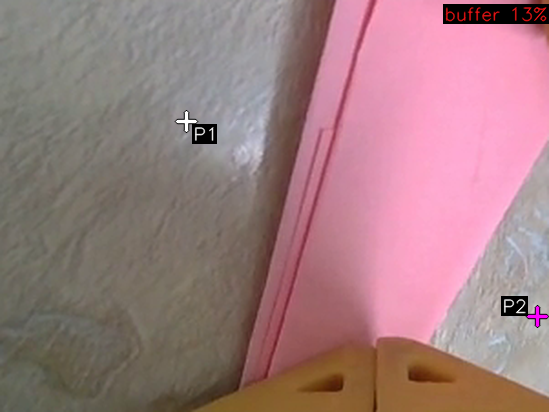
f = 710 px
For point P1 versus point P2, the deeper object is point P2.
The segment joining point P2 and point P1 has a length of 2.9 in.
